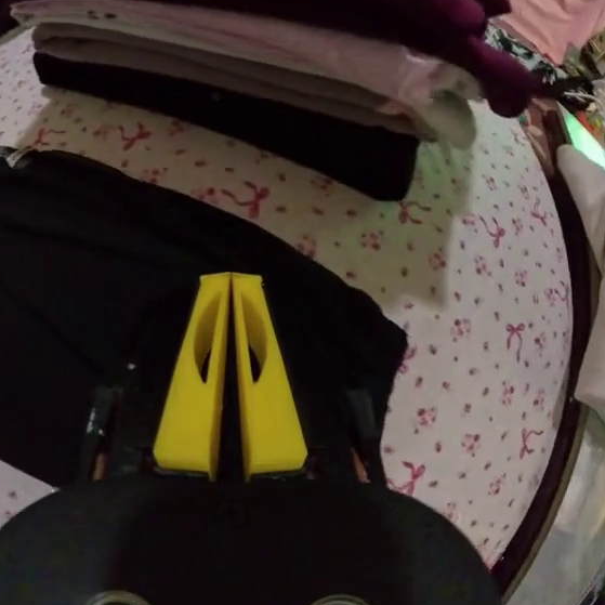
Seen from the camera, pixel column 143, row 237 lies at a depth of 15.6 centimetres.
Of the two, pixel column 115, row 267 and pixel column 415, row 310, the one nearest the camera is pixel column 115, row 267.
From where the picture was taken, pixel column 43, row 257 is about 13.9 centimetres away.
Pixel column 423, row 445 sits 17.8 centimetres from the camera.
